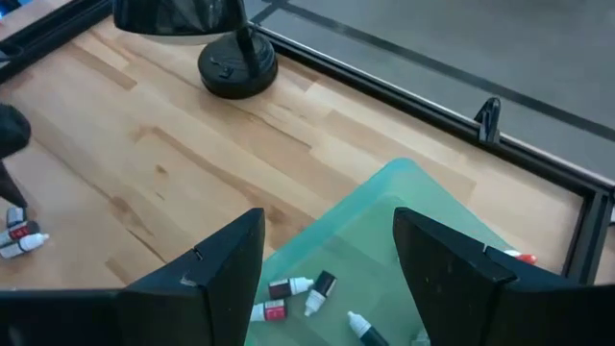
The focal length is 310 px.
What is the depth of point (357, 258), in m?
0.363
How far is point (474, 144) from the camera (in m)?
0.434
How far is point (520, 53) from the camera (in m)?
1.805
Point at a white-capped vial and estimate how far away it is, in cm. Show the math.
Pixel: (286, 287)
Edges: (269, 291), (313, 283)
Apparent size = √((313 - 269)² + (291 - 283)²) = 45 px
Real size ≈ 4.9 cm
Distance = focal length × real size / apparent size = 310 × 4.9 / 45 = 33.8 cm
